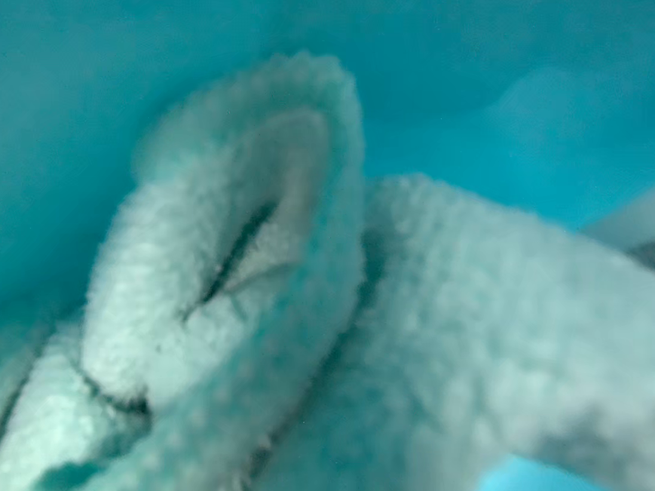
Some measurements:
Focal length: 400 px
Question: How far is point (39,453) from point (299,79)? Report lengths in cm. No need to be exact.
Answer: 7

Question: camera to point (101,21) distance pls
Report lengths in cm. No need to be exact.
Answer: 5

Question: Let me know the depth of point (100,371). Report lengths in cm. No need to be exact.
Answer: 6

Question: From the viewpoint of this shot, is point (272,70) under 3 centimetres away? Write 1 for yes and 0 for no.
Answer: 0

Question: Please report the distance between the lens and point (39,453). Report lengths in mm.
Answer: 55

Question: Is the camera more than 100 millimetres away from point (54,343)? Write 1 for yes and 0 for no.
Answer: 0

